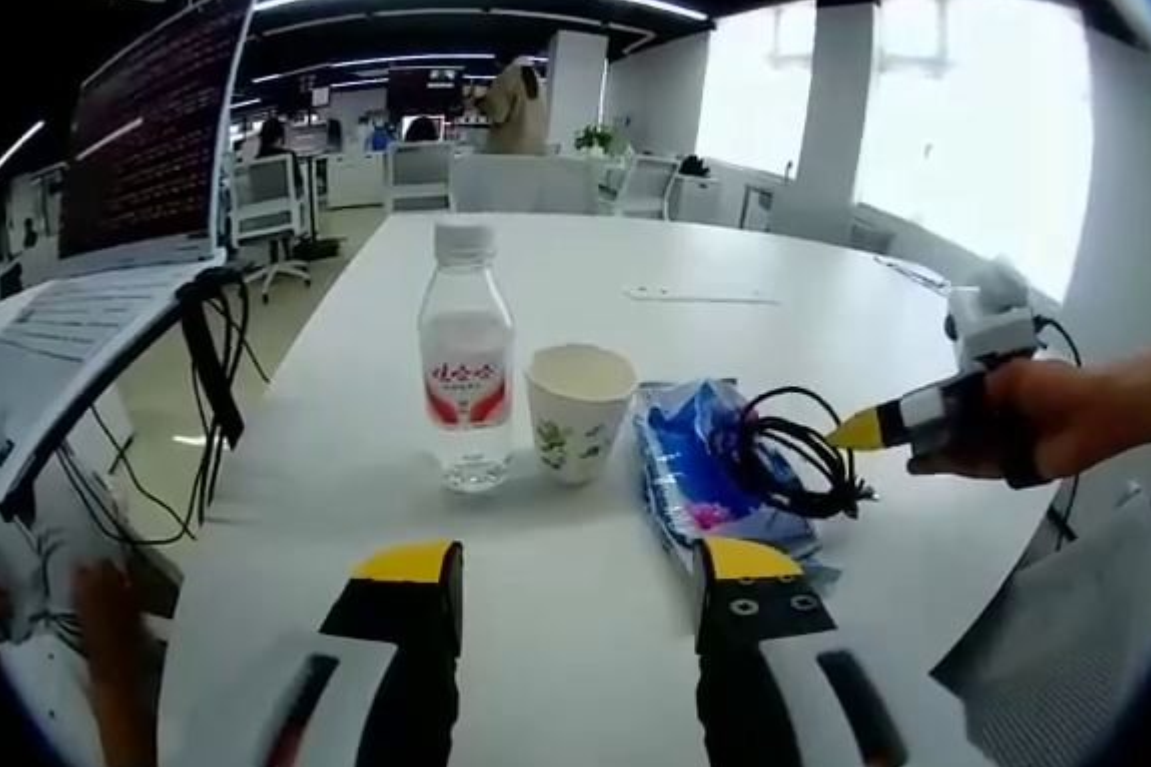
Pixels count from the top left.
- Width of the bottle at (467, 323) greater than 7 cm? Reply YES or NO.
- NO
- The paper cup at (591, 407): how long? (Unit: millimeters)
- 96 mm
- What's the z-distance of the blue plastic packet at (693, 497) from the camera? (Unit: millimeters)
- 262 mm
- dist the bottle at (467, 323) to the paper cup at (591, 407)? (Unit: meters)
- 0.087 m
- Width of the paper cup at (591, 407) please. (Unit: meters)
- 0.058 m
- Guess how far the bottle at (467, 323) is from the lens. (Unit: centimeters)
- 21.4 cm
